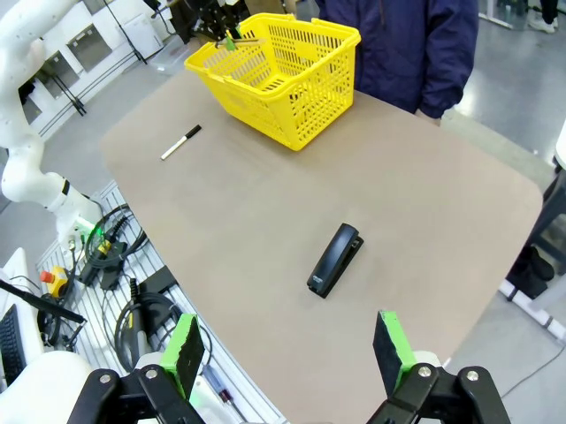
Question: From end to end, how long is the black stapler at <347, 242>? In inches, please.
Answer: 4.5 in

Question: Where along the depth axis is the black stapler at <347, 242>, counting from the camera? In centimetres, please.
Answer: 48.3 cm

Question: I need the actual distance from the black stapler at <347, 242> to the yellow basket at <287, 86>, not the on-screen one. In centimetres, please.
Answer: 27.3 cm

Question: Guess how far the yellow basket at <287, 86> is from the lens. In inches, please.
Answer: 19.8 in

